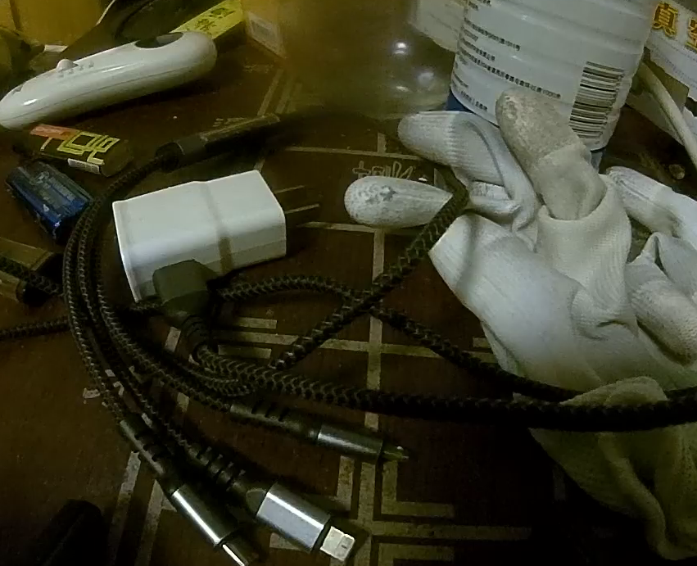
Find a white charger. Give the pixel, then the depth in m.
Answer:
(202,228), 0.134 m

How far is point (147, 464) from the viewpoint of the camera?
0.099 m

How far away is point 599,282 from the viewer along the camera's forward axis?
11.9 centimetres

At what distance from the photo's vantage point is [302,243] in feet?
0.520

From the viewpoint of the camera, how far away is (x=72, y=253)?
0.132 m

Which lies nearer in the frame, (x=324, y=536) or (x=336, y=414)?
(x=324, y=536)

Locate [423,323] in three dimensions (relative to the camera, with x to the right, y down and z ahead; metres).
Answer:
(0.021, 0.011, 0.139)

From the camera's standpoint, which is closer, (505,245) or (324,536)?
(324,536)

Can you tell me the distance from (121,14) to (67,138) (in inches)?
10.09

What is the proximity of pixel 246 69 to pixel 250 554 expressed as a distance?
245 mm

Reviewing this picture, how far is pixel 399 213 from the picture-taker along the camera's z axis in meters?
0.135

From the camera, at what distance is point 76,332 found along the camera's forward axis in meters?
0.116

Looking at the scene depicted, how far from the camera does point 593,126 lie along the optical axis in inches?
5.72

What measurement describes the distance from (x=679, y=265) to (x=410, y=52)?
161 millimetres

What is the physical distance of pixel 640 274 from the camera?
0.400 ft

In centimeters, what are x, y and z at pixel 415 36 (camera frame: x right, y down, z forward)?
(3.6, -13.0, 24.0)

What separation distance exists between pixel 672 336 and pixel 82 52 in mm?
380

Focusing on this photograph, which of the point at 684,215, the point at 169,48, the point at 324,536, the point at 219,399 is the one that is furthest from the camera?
the point at 169,48
